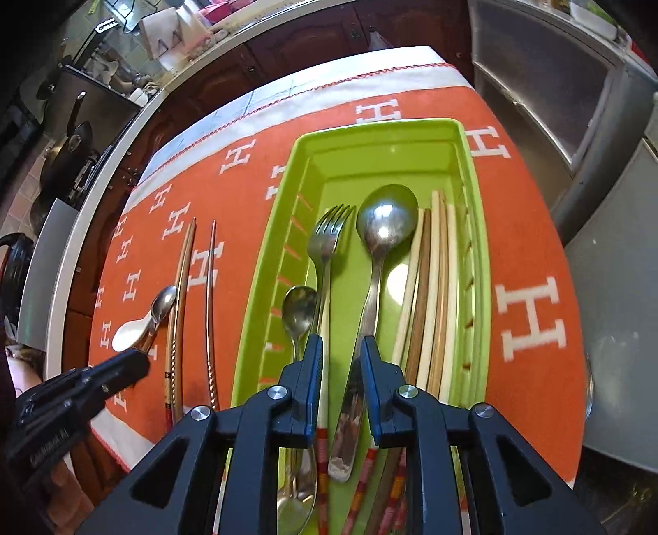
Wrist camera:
Prompt: Give the depth of the small spoon near <300, 313> relative to the camera. Give it in inches.
Response: approx. 6.0 inches

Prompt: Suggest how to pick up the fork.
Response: Grip its handle, away from the tines.

Prompt: How far into the scene is the fork near <329, 243>, counting from the camera, in inches?
Response: approx. 6.2 inches

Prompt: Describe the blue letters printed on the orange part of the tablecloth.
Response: The letters on the orange cloth are white, not blue, and each is shaped like an H.

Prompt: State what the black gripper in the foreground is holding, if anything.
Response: The gripper's jaws are open and don't appear to be holding anything.

